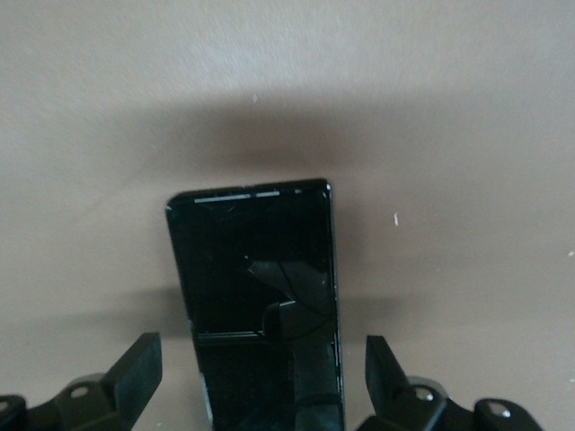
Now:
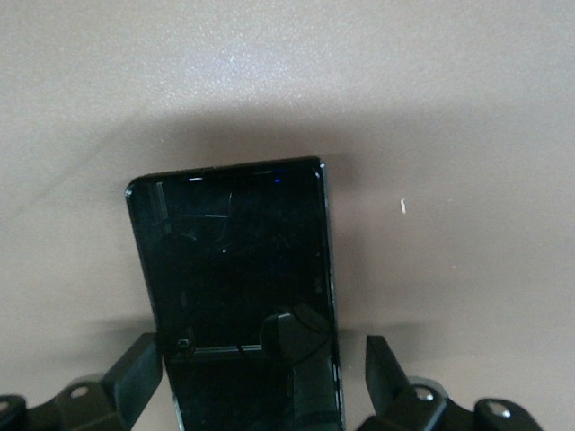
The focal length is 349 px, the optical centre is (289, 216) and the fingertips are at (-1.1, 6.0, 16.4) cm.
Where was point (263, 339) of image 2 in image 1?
[265, 325]
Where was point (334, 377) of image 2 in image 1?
[336, 362]
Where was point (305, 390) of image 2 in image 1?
[306, 374]
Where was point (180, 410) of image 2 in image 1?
[206, 387]
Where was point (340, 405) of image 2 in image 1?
[340, 388]
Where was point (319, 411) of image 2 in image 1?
[320, 394]
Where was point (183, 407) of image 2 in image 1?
[209, 384]
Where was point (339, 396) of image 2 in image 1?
[339, 380]
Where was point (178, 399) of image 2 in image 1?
[205, 377]
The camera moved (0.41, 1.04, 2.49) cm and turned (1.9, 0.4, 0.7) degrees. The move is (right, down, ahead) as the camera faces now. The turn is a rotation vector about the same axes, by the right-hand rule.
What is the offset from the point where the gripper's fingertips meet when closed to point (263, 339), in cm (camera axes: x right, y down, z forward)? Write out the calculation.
Match in image 1: (265, 325)
Lens distortion: small
Without the rotation = (265, 325) rotated by (-1.9, -0.4, -0.7) degrees = (264, 338)
Parallax in x = 264 - 263 = 1 px, too small to triangulate
Depth ≈ 13.8 cm
Right of the camera = (x - centre x) · depth / focal length = (263 - 289) · 13.8 / 349 = -1.0 cm
Down from the camera = (y - centre y) · depth / focal length = (339 - 216) · 13.8 / 349 = 4.9 cm
From the fingertips = (right, down, depth) - fingertips = (-1.0, 4.9, 13.8) - (-1.1, 6.0, 16.4) = (0.1, -1.1, -2.6) cm
Would the fingertips close on that exact spot? maybe
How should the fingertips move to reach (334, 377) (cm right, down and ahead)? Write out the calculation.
Match in image 1: (336, 362)
Lens distortion: small
Without the rotation = (336, 362) rotated by (-1.9, -0.4, -0.7) degrees = (336, 375)
Parallax in x = 336 - 334 = 2 px, too small to triangulate
Depth ≈ 14.4 cm
Right of the camera = (x - centre x) · depth / focal length = (334 - 289) · 14.4 / 349 = 1.9 cm
Down from the camera = (y - centre y) · depth / focal length = (377 - 216) · 14.4 / 349 = 6.6 cm
From the fingertips = (right, down, depth) - fingertips = (1.9, 6.6, 14.4) - (-1.1, 6.0, 16.4) = (3.0, 0.6, -2.0) cm
Would the fingertips close on that exact spot? maybe
